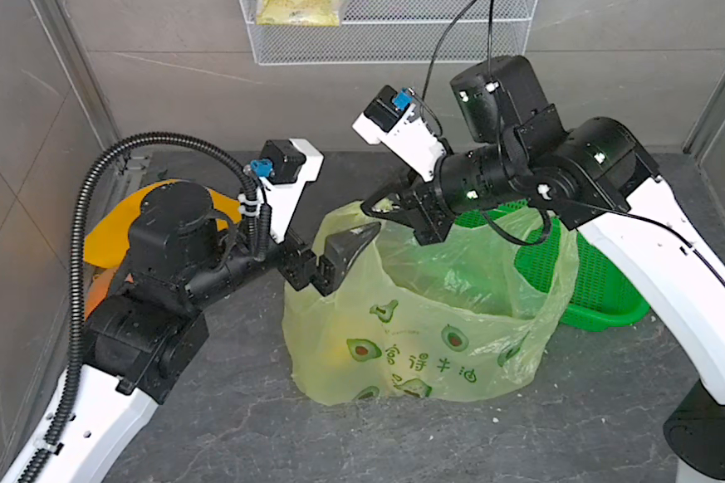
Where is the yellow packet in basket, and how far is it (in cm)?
(283, 2), 88.2 cm
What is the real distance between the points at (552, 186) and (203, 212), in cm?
27.3
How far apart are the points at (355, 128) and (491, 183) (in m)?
0.140
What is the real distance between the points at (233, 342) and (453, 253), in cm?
38.5
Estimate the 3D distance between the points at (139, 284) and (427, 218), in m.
0.257
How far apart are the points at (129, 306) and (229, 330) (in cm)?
50.6
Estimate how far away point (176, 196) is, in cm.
48.8
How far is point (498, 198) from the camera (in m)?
0.553
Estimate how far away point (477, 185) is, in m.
0.557
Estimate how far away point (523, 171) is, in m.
0.495
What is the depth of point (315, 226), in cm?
71.1
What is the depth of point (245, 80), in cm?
113.8
